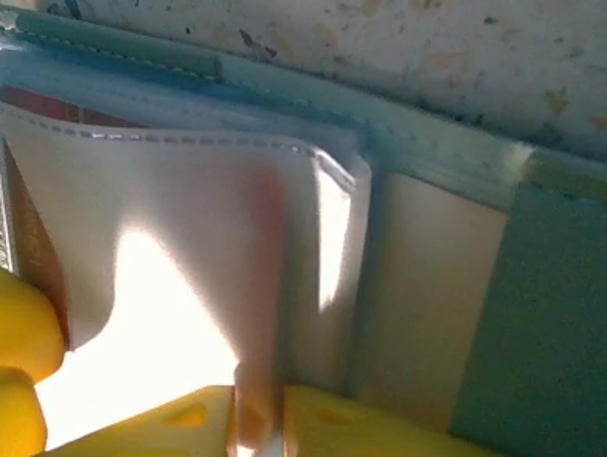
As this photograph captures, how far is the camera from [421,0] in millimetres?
68

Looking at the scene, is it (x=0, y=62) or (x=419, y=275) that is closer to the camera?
(x=419, y=275)

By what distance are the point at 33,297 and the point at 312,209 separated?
0.065 metres

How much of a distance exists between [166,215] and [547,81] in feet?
0.172

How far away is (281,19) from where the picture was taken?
78 millimetres

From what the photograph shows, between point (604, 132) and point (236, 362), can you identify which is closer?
point (604, 132)

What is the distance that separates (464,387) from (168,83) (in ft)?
0.181

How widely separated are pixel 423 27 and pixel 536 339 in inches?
1.42

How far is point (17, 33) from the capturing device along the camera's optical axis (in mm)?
106

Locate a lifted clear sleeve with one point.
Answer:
(188,230)

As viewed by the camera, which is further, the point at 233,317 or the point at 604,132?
the point at 233,317

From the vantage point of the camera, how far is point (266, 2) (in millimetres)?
79

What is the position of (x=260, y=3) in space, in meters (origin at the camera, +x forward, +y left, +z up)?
(0.079, 0.006, 0.030)

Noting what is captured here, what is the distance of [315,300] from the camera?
0.080 meters

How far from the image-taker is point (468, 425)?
0.246 feet

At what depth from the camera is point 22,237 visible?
112mm

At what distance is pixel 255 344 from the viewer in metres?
0.088

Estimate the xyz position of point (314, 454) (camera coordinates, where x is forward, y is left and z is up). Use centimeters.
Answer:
(7.0, -0.1, -2.5)
